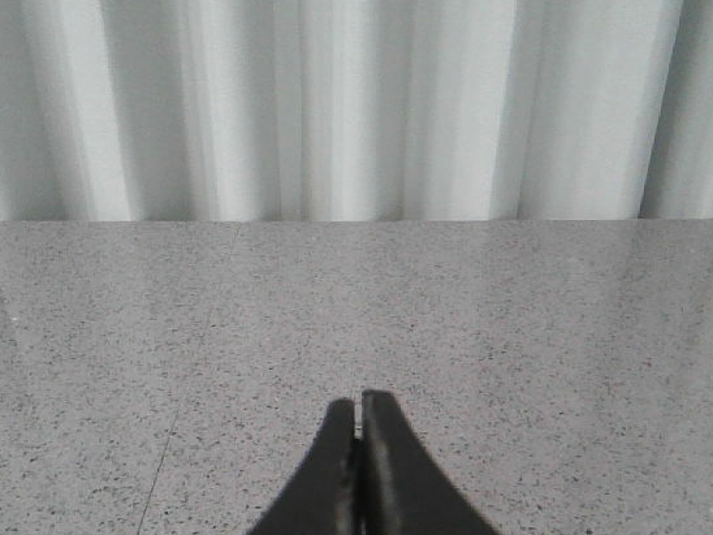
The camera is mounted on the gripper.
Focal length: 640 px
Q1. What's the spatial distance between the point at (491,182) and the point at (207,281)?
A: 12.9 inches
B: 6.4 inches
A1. A

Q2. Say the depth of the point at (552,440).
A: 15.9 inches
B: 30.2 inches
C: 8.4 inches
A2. A

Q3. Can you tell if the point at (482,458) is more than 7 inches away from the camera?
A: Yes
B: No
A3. A

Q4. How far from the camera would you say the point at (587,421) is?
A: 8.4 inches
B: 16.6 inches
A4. B

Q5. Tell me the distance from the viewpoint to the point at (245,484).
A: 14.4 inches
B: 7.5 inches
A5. A

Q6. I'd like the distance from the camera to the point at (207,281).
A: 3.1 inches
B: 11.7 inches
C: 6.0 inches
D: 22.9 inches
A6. D

